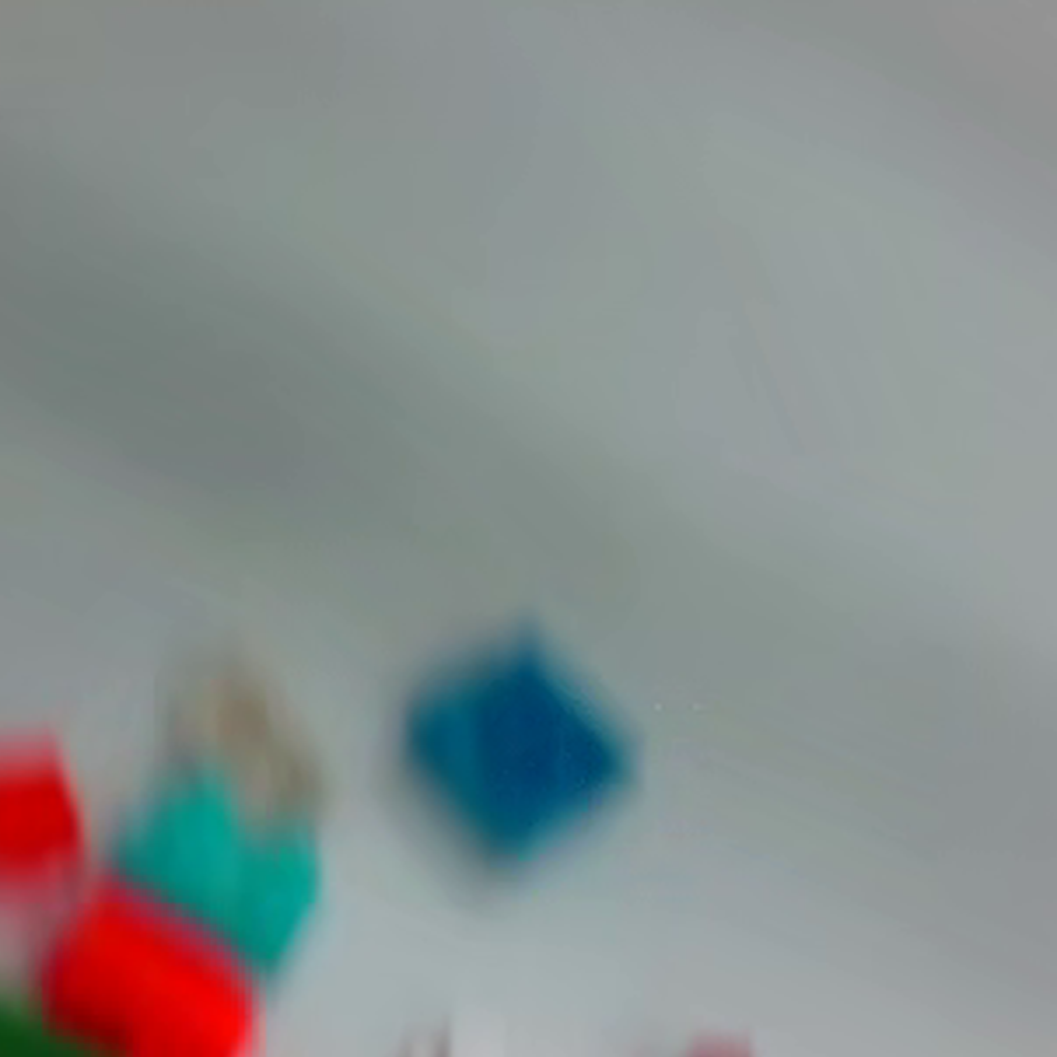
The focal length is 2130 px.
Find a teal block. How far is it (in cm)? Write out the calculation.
Location: (239, 883)
Endpoints: (152, 808), (303, 916)
Size in pixels = √((303 − 152)² + (916 − 808)²) = 186 px
Actual size ≈ 2.8 cm
Distance from the camera = focal length × actual size / size in pixels = 2130 × 2.8 / 186 = 32.1 cm
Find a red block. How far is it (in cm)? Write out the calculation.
Location: (138, 988)
Endpoints: (113, 1053), (197, 937)
Size in pixels = √((197 − 113)² + (1053 − 937)²) = 143 px
Actual size ≈ 2.1 cm
Distance from the camera = focal length × actual size / size in pixels = 2130 × 2.1 / 143 = 31.3 cm
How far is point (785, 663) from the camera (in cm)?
42.3
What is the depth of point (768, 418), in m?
0.471
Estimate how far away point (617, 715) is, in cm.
39.9
